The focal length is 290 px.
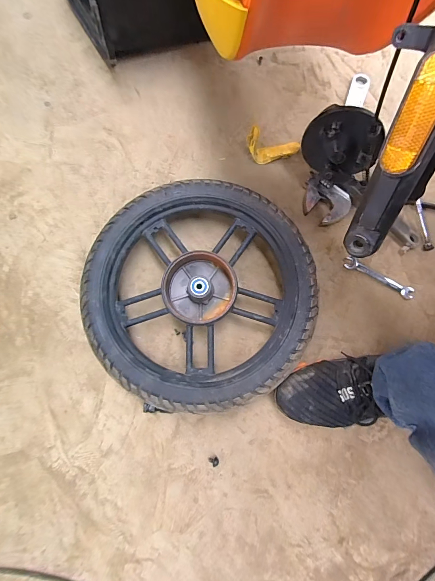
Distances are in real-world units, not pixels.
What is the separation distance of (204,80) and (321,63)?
26.1 cm

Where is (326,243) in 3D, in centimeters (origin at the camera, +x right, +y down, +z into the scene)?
(20.8, -8.9, 54.6)

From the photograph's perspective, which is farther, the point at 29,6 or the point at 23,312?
the point at 29,6

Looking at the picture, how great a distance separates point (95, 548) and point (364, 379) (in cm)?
47.8

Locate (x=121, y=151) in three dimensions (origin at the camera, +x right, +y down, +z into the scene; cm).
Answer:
(-19.8, -28.6, 59.4)

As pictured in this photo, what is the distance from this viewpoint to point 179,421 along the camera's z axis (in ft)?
1.57

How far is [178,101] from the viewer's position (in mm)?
614

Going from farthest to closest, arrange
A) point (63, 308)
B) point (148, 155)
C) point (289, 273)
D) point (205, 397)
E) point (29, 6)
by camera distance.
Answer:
1. point (29, 6)
2. point (148, 155)
3. point (63, 308)
4. point (289, 273)
5. point (205, 397)

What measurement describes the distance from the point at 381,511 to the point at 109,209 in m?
0.70

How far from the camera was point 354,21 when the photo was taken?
0.38 meters

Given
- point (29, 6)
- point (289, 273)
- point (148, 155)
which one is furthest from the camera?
point (29, 6)

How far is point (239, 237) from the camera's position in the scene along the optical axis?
0.54 m

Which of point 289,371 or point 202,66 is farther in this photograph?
point 202,66

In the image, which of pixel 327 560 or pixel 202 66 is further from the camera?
pixel 202 66

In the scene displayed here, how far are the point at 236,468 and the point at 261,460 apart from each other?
42 millimetres

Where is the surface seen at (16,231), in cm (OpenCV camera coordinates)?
(-39.4, -11.6, 56.4)

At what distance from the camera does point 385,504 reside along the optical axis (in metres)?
0.45

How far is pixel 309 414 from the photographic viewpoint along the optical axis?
42.8 centimetres

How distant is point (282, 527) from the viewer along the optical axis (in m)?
0.45

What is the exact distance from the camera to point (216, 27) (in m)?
0.35

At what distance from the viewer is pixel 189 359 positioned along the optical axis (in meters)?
0.46

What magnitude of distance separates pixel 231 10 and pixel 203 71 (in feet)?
1.22

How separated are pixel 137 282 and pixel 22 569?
47.3 centimetres
